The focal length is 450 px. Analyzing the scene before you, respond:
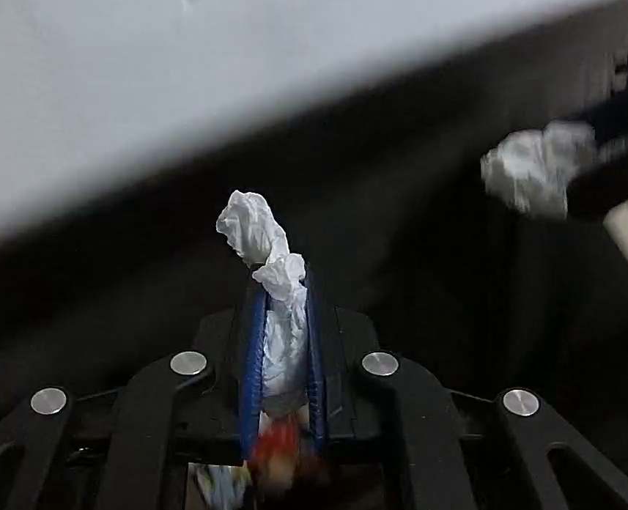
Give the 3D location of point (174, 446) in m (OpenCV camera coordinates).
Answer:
(-0.023, 0.034, 0.071)

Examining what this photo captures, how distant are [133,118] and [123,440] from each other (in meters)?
0.110

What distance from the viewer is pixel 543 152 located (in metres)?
0.148

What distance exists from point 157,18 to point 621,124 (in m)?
0.204

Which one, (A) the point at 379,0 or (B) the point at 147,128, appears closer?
(B) the point at 147,128

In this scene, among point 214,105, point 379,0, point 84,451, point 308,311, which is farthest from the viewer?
point 379,0

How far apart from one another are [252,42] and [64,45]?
3.28 inches

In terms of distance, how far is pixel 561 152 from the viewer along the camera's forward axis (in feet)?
0.483

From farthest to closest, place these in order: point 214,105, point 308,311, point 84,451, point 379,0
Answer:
1. point 379,0
2. point 214,105
3. point 308,311
4. point 84,451

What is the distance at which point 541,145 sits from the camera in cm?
15.0

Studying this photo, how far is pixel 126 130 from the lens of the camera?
13.6 cm

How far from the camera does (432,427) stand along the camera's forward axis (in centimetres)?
7.0

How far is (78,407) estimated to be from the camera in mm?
76

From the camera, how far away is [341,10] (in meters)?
0.182

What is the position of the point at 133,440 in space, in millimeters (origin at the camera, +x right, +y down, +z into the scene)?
(-28, 32, 66)

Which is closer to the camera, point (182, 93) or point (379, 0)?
point (182, 93)

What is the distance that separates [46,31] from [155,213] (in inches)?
4.41

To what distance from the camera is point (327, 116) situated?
0.159 metres

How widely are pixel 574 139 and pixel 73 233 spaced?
7.07 inches

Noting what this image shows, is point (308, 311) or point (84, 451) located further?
point (308, 311)

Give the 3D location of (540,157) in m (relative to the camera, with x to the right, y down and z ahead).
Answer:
(0.083, -0.032, 0.147)

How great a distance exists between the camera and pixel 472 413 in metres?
0.078

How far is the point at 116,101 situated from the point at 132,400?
11.1 centimetres
